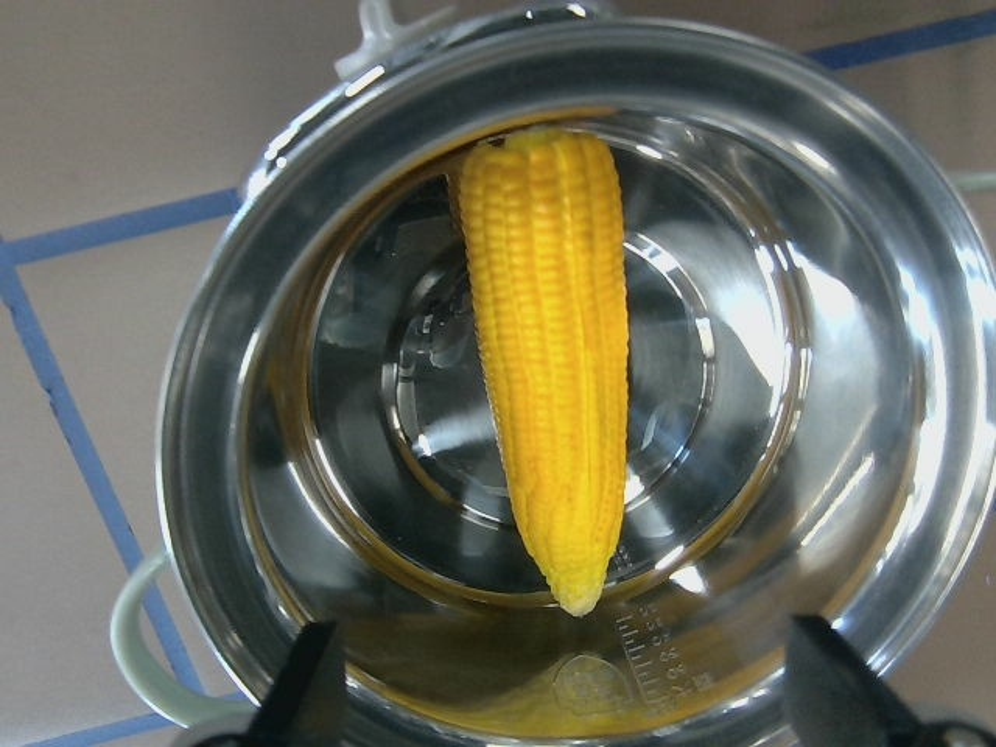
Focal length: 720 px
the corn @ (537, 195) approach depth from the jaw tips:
63 mm
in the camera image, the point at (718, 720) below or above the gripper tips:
below
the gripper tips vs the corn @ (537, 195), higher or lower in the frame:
lower
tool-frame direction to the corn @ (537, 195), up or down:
up
